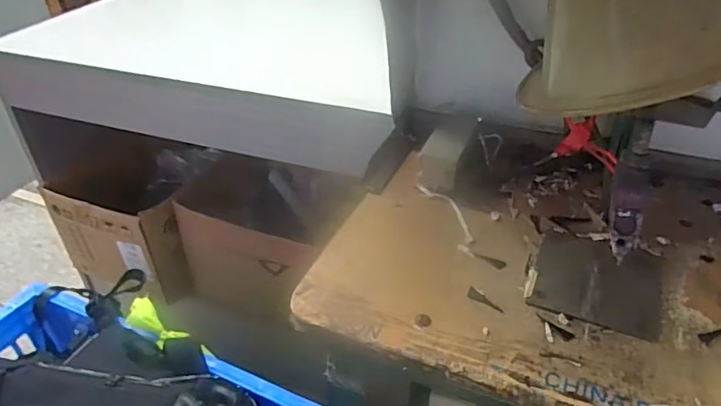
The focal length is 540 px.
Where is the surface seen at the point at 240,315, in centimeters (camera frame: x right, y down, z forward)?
(-28.7, 26.9, 132.1)

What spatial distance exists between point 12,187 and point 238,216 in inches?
56.03

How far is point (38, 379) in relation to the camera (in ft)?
2.326

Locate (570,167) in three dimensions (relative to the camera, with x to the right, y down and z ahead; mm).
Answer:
(242, -41, 616)

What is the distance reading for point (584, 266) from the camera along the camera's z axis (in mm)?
482

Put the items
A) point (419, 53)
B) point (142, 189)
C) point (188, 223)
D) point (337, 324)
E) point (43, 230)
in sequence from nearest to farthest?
point (337, 324), point (419, 53), point (188, 223), point (142, 189), point (43, 230)

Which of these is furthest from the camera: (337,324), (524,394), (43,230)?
(43,230)

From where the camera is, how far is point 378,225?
537 mm

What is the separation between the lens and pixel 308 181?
4.485 feet

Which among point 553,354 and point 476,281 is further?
point 476,281

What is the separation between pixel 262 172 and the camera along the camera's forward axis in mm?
1294

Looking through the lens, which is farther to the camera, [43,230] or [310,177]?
[43,230]

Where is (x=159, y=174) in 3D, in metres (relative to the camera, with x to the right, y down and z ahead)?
(-0.510, -0.074, 1.399)

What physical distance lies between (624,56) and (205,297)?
1.149 meters

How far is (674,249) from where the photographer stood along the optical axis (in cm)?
50.3

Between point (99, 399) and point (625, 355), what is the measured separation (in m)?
0.570

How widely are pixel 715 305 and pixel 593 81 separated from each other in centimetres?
25.5

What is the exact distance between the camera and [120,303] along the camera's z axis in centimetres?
91.9

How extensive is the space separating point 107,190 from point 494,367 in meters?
1.137

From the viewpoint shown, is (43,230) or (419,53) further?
(43,230)

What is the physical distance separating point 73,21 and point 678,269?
47.76 inches

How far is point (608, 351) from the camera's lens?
41.1 centimetres

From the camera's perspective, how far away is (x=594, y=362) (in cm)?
40.4
